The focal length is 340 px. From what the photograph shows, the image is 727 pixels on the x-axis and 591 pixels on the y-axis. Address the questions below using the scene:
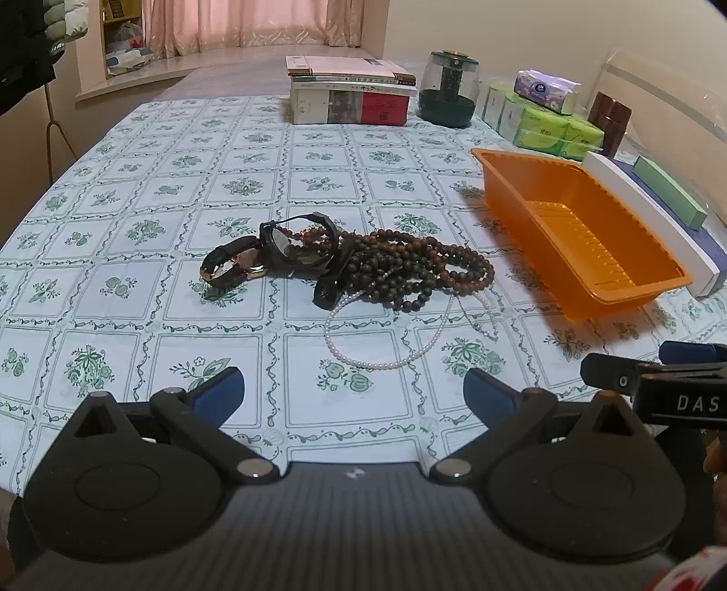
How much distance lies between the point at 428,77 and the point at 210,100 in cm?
49.1

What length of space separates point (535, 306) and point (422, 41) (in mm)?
1367

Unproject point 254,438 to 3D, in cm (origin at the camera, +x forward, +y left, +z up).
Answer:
(18.7, 6.2, -9.2)

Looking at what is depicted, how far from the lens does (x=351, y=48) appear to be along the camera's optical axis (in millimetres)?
1590

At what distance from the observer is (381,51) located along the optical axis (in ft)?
3.945

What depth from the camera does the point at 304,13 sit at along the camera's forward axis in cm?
151.5

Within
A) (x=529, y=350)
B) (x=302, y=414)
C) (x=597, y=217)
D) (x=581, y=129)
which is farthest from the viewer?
(x=581, y=129)

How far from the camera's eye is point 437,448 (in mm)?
193

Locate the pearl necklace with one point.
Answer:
(377,349)

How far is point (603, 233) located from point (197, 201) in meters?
0.520

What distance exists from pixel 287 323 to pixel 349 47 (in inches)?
79.53

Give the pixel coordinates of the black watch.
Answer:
(295, 241)

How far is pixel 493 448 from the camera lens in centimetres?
6.5

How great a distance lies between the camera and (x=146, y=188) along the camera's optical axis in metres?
0.366

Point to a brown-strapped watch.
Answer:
(232,266)

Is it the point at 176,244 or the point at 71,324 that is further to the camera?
the point at 176,244

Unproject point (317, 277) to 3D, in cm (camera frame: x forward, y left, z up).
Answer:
(28.9, 3.2, 0.9)

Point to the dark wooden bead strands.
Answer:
[408,268]

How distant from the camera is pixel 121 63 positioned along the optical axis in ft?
3.792

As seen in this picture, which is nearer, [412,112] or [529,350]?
[529,350]

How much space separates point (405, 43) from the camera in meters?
1.147
